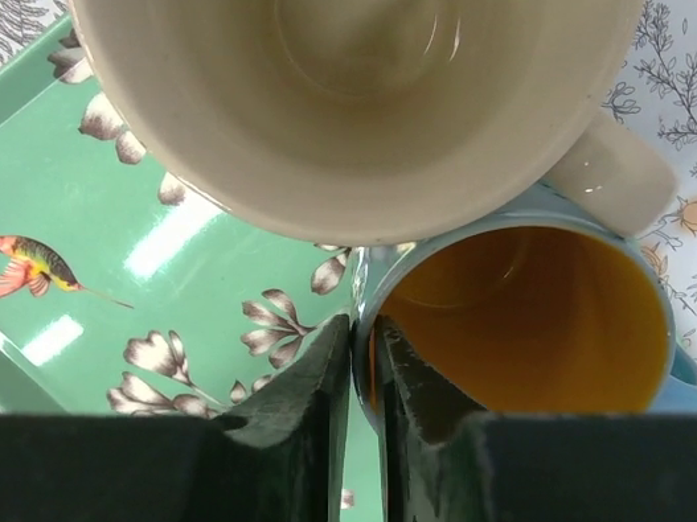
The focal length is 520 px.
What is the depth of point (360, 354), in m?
0.134
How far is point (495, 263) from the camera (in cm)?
23.6
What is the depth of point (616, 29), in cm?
8.5
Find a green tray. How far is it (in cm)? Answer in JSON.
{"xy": [40, 163], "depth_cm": 22.8}
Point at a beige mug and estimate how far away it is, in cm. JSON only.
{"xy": [355, 91], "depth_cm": 20.5}
